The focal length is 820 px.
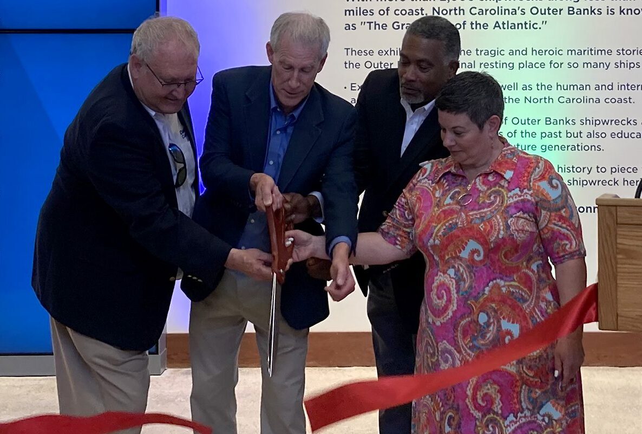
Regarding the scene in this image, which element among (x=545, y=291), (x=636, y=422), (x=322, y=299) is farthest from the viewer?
(x=636, y=422)

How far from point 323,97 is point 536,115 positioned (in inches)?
87.0

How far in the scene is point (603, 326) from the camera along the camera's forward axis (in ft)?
5.85

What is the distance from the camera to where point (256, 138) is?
8.18 ft

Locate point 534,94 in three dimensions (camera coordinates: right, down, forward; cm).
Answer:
(115, -66, 443)

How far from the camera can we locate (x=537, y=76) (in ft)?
14.5

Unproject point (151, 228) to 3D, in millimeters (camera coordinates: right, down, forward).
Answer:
(-480, 32, 2330)

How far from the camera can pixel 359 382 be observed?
2330 mm

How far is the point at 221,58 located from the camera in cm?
448

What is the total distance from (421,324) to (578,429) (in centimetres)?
51

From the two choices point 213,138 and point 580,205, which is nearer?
point 213,138

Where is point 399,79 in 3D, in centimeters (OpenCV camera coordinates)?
(26, -47, 278)

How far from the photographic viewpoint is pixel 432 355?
7.68 ft

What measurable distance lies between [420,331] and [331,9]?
2494 mm

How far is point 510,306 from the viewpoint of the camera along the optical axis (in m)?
2.22

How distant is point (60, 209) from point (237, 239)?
54cm

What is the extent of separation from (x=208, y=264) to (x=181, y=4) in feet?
7.97

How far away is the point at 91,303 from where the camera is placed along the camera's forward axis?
244 cm

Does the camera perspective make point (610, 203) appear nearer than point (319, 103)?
Yes

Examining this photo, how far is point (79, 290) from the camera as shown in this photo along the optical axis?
8.01ft

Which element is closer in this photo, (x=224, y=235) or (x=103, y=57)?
(x=224, y=235)

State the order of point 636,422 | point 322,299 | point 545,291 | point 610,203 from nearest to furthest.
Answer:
point 610,203 → point 545,291 → point 322,299 → point 636,422

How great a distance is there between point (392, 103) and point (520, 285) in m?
0.84
